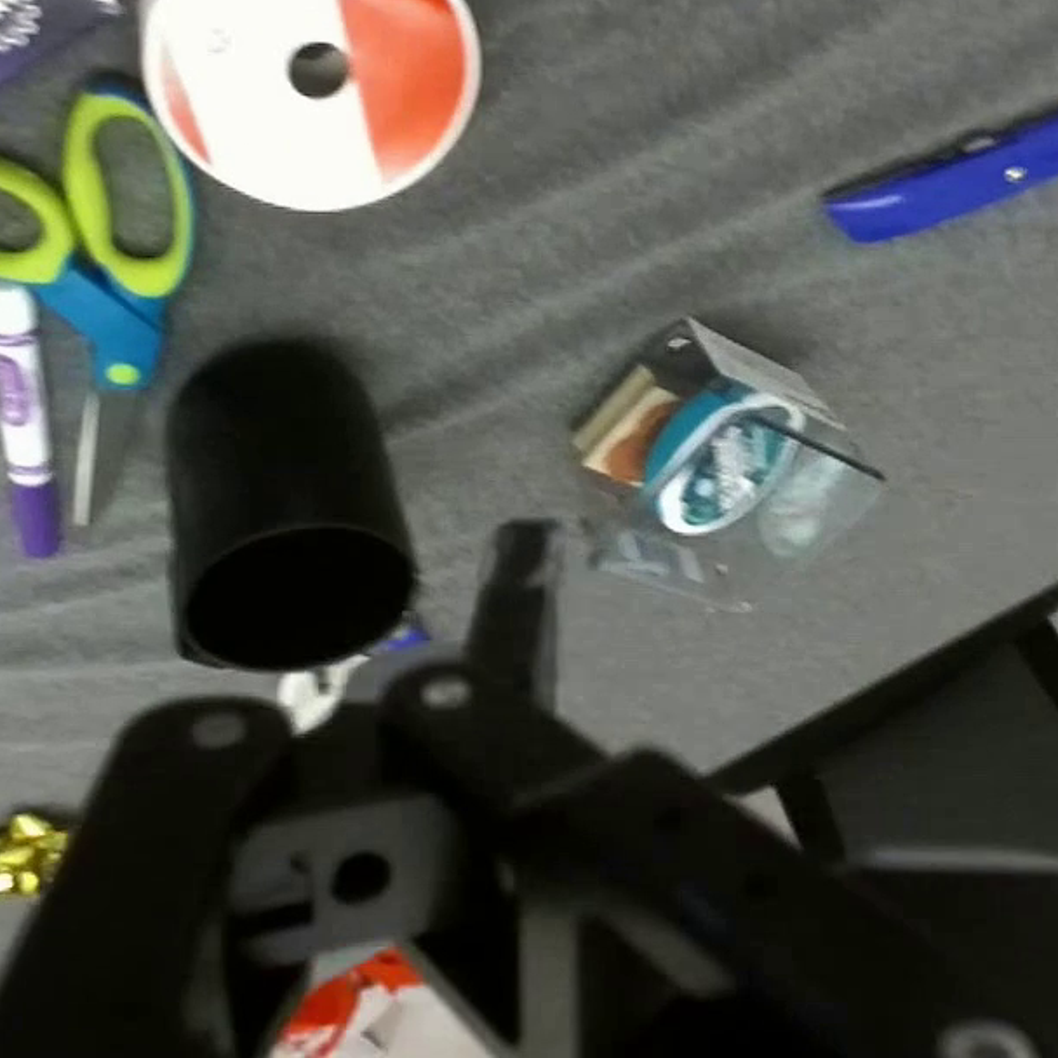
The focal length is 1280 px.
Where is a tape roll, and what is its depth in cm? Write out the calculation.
Pixel: (305, 16)
Edges: (141, 44), (479, 44)
Apparent span = 479 - 141 = 338 px
Actual span ≈ 10.0 cm
Depth = focal length * actual span / apparent span = 1280 * 10.0 / 338 = 37.9 cm
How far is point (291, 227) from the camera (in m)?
0.46
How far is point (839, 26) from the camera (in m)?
0.48
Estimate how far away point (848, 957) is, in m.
0.07
